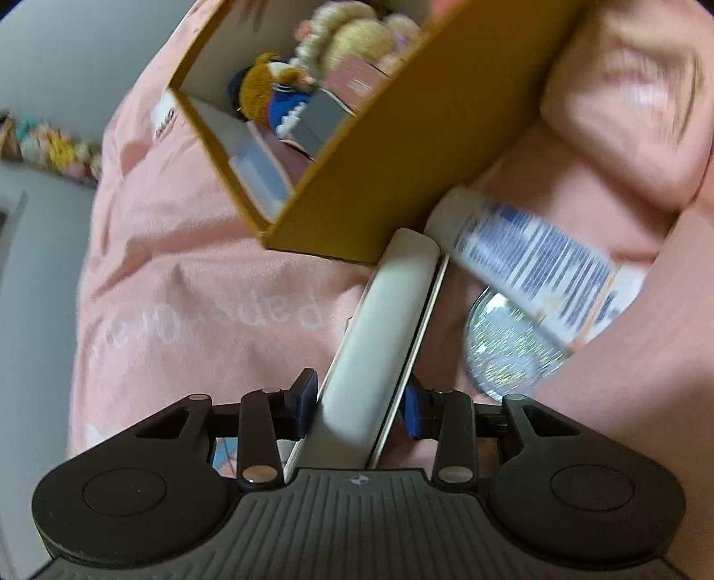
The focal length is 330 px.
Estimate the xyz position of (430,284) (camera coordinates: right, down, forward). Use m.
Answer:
(0.035, -0.006, 0.158)

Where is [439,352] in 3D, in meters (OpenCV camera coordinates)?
(0.044, 0.029, 0.172)

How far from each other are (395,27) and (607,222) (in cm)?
16.8

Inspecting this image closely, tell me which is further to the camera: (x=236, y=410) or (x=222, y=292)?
(x=222, y=292)

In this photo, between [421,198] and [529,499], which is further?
[421,198]

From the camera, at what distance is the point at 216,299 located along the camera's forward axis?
0.578 ft

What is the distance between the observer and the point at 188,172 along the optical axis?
21.0 cm

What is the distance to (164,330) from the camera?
15.6 cm

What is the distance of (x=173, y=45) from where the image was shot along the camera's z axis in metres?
0.368

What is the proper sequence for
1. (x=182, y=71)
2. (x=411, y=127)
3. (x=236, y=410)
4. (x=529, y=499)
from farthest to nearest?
(x=182, y=71) → (x=411, y=127) → (x=236, y=410) → (x=529, y=499)

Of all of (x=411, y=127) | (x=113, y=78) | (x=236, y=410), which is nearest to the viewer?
(x=236, y=410)

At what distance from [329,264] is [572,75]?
0.581 ft

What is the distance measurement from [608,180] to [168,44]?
63.9 cm

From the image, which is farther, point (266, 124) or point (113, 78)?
point (113, 78)

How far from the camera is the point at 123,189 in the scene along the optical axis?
356mm

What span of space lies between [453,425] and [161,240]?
0.203 metres

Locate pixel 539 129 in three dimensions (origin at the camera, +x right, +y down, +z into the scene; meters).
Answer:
(0.109, -0.101, 0.159)

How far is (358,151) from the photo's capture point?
11.1 centimetres

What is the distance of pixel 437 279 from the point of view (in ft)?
0.522

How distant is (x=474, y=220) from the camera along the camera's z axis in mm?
156

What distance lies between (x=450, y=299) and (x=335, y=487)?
13.2 cm

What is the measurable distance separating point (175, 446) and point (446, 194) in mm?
162

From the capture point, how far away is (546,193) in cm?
15.5
